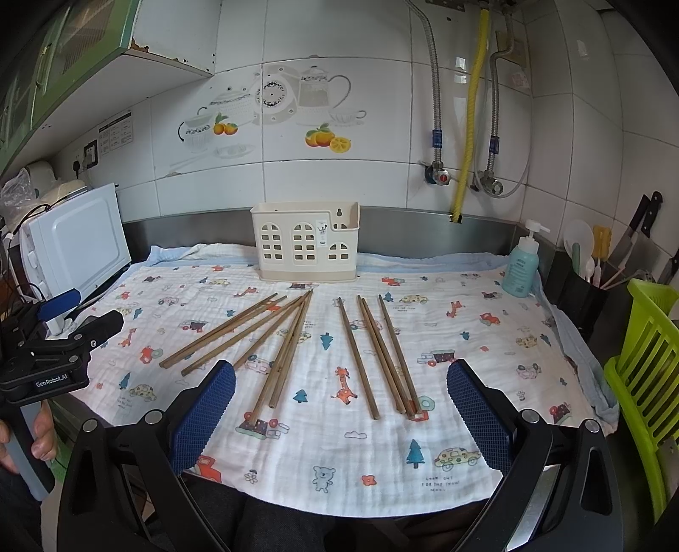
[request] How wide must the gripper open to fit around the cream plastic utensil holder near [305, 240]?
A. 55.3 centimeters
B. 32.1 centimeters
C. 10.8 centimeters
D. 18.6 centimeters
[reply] D
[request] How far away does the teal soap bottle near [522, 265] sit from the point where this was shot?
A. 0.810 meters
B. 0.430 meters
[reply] B
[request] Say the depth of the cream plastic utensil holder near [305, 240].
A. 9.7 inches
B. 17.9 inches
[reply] B
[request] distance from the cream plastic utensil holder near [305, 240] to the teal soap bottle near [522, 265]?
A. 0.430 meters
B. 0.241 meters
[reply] A
